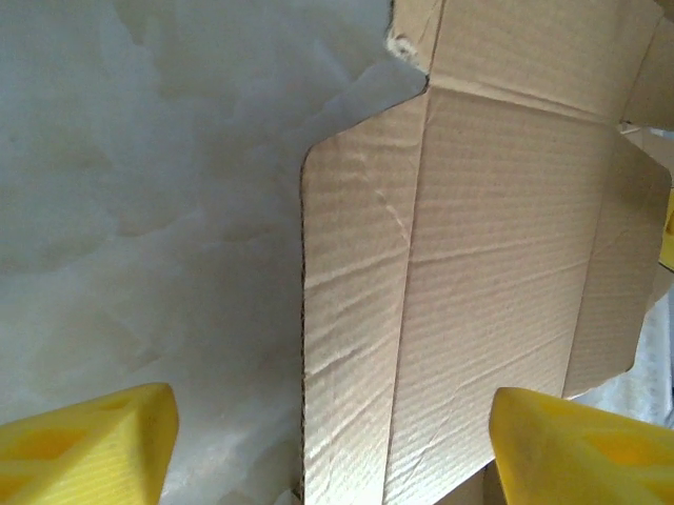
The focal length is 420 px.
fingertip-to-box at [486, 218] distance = 0.084 metres.
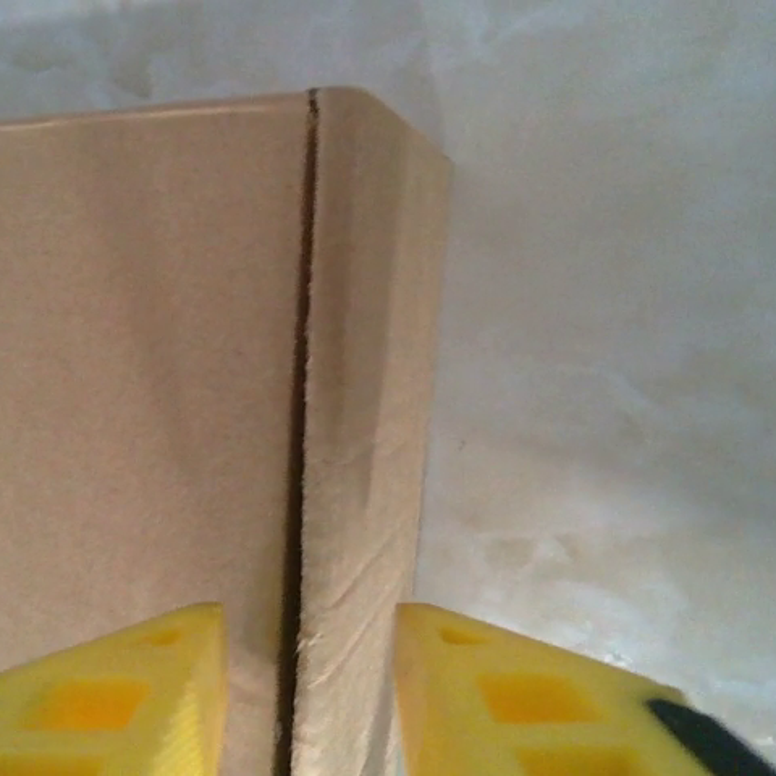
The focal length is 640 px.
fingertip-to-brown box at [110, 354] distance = 0.052 metres.
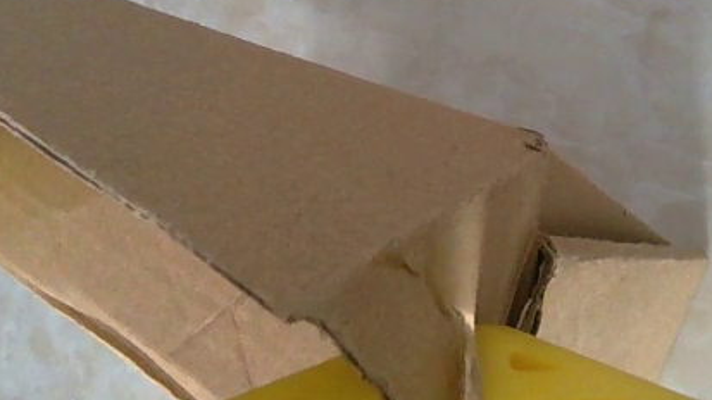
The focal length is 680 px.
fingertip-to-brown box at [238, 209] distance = 0.040 metres.
